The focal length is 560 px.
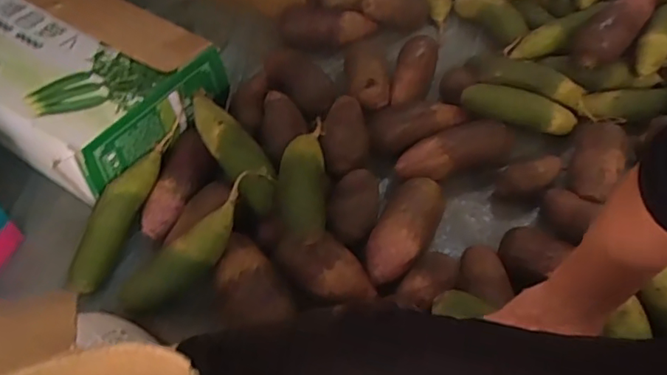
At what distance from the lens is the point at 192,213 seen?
73.7 centimetres

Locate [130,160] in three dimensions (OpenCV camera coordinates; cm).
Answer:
(-28.1, -3.7, 77.4)

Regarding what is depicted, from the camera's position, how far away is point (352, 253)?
28.19 inches

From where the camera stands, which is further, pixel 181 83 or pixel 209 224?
pixel 181 83

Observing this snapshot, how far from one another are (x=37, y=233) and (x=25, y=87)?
0.657 feet

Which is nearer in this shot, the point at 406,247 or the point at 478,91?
the point at 406,247

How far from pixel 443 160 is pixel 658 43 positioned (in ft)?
1.474

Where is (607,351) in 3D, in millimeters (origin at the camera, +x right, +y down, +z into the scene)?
(180, 107, 369)

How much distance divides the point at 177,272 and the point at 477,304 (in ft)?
1.162

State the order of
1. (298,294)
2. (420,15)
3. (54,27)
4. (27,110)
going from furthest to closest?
(420,15), (54,27), (27,110), (298,294)

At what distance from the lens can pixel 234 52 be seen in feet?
3.509

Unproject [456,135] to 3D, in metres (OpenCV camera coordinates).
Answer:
(0.183, -0.078, 0.836)

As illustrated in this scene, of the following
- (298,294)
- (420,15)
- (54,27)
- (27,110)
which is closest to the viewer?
(298,294)

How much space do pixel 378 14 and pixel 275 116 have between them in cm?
31.5

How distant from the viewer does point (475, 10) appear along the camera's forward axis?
3.502 ft

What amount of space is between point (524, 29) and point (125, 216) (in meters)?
0.796

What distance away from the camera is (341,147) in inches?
31.47

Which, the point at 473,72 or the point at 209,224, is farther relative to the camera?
the point at 473,72

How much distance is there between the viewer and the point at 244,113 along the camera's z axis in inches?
33.24

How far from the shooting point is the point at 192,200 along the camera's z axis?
0.750m

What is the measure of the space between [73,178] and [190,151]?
0.159 metres

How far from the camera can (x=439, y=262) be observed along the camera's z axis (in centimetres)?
72.9

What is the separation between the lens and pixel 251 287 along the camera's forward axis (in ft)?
2.186
